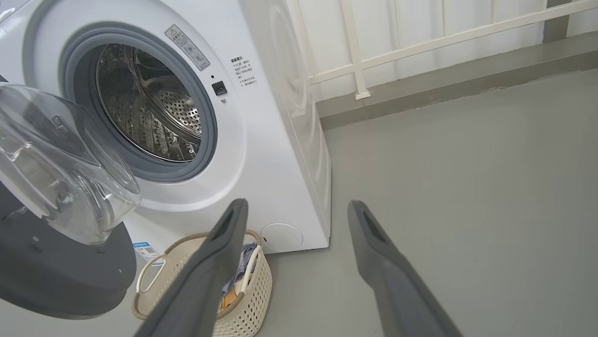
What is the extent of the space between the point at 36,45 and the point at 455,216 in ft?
3.011

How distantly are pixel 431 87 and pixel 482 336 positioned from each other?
37.10 inches

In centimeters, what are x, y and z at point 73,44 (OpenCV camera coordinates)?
(-39.4, -21.8, 41.5)

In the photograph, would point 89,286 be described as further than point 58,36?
No

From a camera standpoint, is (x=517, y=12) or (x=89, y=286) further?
(x=517, y=12)

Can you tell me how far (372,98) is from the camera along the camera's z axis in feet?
3.870

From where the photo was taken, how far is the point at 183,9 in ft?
1.191

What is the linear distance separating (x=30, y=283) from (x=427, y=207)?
72.1cm

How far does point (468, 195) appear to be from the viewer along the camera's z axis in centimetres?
64.2

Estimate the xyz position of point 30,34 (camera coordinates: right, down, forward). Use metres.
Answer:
(-0.467, -0.233, 0.399)

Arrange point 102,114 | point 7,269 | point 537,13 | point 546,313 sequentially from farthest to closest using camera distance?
1. point 537,13
2. point 102,114
3. point 546,313
4. point 7,269

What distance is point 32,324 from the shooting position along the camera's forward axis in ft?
2.429

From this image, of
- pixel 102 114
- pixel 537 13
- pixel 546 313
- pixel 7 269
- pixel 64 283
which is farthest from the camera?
pixel 537 13

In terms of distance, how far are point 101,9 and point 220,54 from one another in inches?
8.20

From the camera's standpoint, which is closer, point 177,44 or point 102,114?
point 177,44

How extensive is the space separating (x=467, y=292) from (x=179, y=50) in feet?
2.143

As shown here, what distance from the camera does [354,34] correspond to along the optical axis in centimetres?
107.2

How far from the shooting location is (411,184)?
739mm

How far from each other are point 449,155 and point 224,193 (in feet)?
2.203

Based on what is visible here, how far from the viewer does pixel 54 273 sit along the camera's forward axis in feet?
0.809

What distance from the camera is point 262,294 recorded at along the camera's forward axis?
52.6 cm

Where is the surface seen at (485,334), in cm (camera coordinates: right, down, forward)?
(29.4, 26.1, 40.3)

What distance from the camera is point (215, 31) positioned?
376mm
